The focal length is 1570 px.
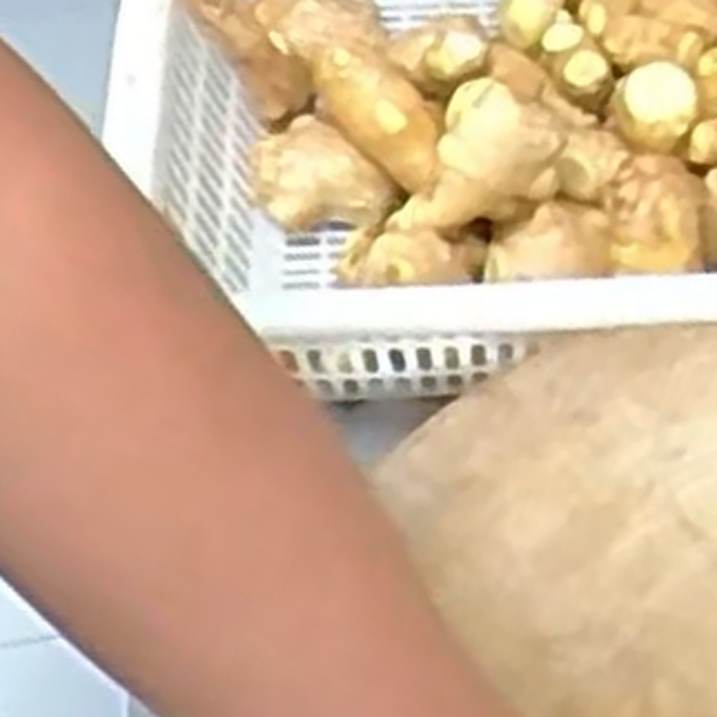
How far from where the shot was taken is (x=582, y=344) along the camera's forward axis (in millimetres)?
521

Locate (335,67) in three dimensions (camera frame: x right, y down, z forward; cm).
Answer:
(-1.0, -11.7, 63.0)

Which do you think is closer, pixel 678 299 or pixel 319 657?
pixel 319 657

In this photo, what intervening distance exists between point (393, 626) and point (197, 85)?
0.337 metres

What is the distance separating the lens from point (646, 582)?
1.568 ft

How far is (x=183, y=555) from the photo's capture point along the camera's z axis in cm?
35.5

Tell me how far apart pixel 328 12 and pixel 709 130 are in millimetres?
193

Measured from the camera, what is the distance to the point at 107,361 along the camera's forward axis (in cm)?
34.5

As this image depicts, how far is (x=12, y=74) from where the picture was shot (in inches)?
13.58

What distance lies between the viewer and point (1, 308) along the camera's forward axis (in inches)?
13.14

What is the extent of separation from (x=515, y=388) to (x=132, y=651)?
18.0 centimetres

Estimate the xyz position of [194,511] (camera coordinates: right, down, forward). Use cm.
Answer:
(-3.5, 3.3, 35.4)

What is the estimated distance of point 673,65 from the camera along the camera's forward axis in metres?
0.632

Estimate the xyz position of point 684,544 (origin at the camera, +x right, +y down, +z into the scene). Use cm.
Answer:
(10.0, 5.7, 48.3)

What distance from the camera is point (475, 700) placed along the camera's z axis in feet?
1.272

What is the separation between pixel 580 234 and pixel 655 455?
0.466ft

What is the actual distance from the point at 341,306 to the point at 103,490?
20.4cm

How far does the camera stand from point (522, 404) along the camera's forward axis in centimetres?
50.8

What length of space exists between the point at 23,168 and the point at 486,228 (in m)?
0.318
